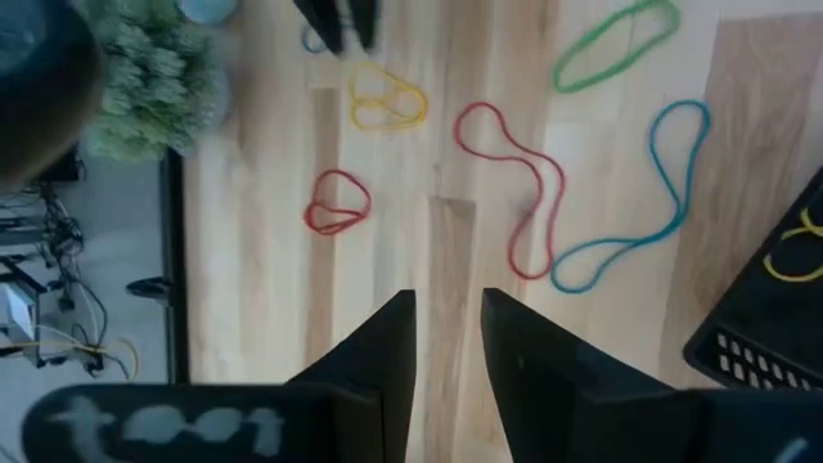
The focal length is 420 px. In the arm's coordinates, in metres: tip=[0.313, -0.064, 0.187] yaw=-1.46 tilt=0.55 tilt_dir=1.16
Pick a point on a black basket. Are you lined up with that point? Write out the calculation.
Black basket: pixel (752, 347)
Where the gripper would land: (567, 241)
Offset right in the image ≈ 0.102 m
Offset up in the image ≈ -0.056 m
Image right, in the arm's axes = (cos(yaw), sin(yaw)) = (cos(-1.46), sin(-1.46)) = (0.111, -0.994)
Image up, in the arm's axes = (-sin(yaw), cos(yaw)) = (0.994, 0.111)
Move = offset right * image right + offset up * image up = 0.102 * (0.111, -0.994) + (-0.056) * (0.994, 0.111) = (-0.044, -0.108) m
New position = tip + move = (0.313, -0.064) + (-0.044, -0.108) = (0.269, -0.172) m
Length of the move = sqrt((-0.044)^2 + (-0.108)^2) = 0.117 m
Lined up (within 0.02 m)? 0.117 >= 0.02, so no
